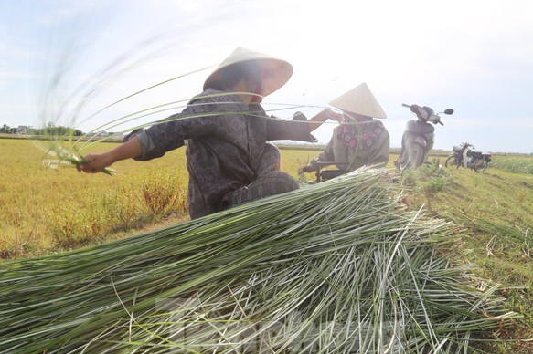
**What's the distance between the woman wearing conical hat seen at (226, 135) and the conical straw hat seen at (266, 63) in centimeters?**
~49 cm

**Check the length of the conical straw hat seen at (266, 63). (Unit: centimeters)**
~41 cm

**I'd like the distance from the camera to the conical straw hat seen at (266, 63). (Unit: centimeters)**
~221 cm

